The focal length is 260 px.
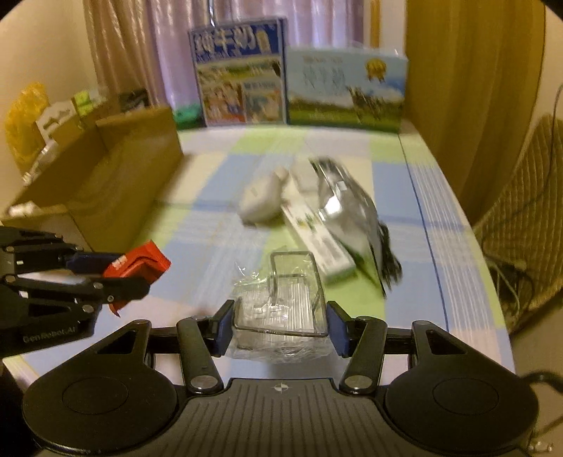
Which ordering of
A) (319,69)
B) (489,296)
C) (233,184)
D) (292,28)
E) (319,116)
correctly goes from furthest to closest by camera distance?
(292,28) > (319,116) > (319,69) > (233,184) > (489,296)

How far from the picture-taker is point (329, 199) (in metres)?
0.32

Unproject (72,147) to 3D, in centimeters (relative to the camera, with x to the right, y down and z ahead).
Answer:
(-42.8, -19.5, 38.7)

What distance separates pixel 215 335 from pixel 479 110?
2.891 ft

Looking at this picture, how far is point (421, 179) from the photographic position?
426 millimetres

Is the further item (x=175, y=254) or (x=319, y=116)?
(x=319, y=116)

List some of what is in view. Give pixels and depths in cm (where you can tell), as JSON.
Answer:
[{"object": "clear plastic packet", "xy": [282, 313]}, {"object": "white carton", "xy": [317, 243], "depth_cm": 30.2}]

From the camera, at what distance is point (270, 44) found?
1.485 feet

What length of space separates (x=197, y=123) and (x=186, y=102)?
1.11m

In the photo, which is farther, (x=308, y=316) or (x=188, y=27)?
(x=188, y=27)

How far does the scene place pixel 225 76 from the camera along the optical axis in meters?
0.52

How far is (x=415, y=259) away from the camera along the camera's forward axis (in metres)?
0.31

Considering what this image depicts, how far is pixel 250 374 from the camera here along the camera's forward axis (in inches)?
8.70

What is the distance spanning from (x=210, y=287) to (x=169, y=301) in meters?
0.05

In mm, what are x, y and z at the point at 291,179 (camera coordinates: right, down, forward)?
(18, -107, 439)

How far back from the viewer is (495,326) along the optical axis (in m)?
0.22

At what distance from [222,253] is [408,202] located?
0.965ft

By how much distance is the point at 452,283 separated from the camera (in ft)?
0.90
